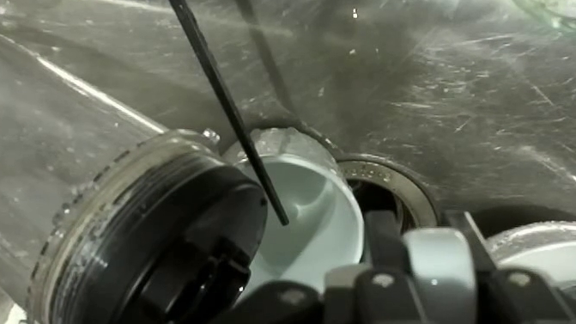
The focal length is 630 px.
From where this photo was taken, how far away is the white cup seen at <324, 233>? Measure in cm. around 35.4 centimeters
